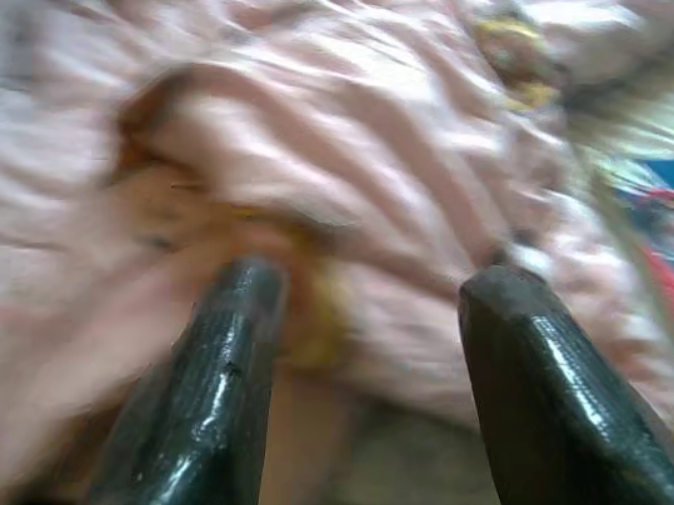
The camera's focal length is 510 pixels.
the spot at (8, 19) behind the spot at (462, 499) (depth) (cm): 19.1
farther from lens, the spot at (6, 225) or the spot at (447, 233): spot at (6, 225)
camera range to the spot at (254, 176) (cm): 18.5
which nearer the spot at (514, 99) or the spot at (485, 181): spot at (485, 181)
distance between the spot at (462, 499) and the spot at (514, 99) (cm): 21.7
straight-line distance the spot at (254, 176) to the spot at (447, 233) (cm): 8.9
